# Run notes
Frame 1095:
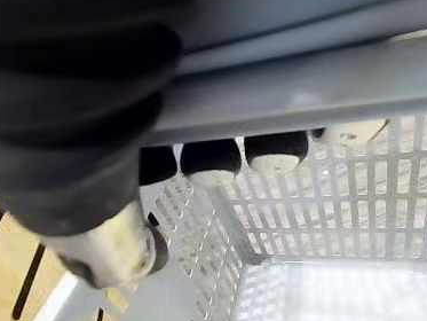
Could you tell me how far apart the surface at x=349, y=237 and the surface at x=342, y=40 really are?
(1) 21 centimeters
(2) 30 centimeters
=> (2) 30 centimeters
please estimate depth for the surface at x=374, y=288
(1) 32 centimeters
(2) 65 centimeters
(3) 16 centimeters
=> (1) 32 centimeters
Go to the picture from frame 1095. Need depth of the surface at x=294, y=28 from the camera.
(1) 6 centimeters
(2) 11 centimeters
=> (1) 6 centimeters
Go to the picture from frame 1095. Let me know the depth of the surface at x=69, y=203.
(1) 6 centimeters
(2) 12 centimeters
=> (1) 6 centimeters
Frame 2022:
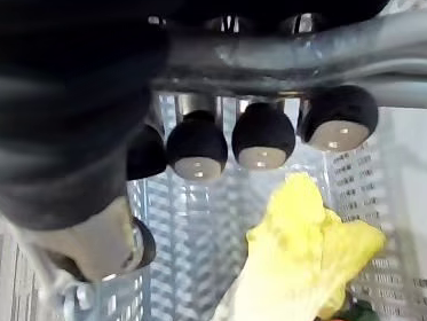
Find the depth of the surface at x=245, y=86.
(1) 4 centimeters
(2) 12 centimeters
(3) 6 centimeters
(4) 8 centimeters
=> (4) 8 centimeters
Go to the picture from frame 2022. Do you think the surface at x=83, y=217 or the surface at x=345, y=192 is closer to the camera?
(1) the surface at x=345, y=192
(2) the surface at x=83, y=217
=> (2) the surface at x=83, y=217
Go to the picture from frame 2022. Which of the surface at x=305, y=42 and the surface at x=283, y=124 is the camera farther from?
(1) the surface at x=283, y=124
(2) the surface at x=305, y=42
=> (1) the surface at x=283, y=124
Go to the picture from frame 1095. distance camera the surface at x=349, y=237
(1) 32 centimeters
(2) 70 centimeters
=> (1) 32 centimeters
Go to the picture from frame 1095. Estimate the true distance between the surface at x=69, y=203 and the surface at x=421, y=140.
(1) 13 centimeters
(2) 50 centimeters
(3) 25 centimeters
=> (3) 25 centimeters
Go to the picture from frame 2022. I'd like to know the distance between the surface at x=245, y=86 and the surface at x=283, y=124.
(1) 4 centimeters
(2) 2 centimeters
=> (2) 2 centimeters
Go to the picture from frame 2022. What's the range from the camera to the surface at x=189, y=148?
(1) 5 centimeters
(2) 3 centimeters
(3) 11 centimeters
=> (3) 11 centimeters
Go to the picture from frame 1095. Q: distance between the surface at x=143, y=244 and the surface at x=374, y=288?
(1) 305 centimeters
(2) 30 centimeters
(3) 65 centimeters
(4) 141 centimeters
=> (2) 30 centimeters
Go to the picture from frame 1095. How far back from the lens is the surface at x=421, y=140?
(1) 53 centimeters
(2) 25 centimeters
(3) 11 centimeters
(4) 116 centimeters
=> (2) 25 centimeters
